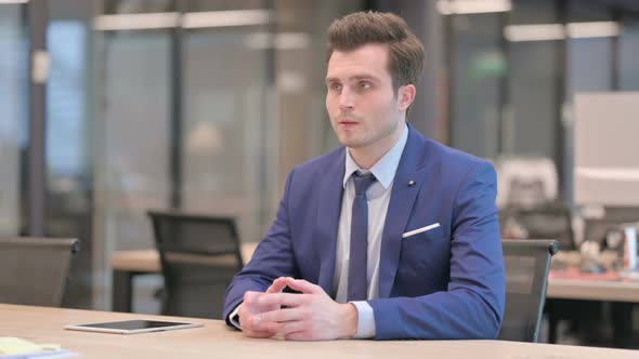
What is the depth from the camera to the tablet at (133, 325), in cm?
232.0
